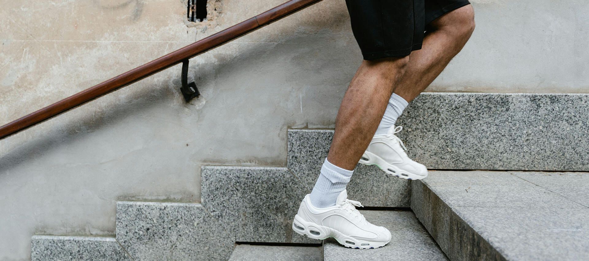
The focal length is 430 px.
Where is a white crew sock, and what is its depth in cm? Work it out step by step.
Location: (329, 185)
Edges: (316, 207), (340, 167)
Apparent span = √((340 − 316)² + (207 − 167)²) = 47 px
Actual span ≈ 13.9 cm
Depth = focal length × actual span / apparent span = 430 × 13.9 / 47 = 127.2 cm
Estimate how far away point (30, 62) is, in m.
1.777
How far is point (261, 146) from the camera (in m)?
1.735
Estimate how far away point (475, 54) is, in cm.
170.5
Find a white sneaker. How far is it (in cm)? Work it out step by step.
Location: (340, 224)
Edges: (297, 213), (389, 237)
Apparent span = √((389 − 297)² + (237 − 213)²) = 95 px
Actual span ≈ 28.7 cm
Depth = focal length × actual span / apparent span = 430 × 28.7 / 95 = 129.9 cm
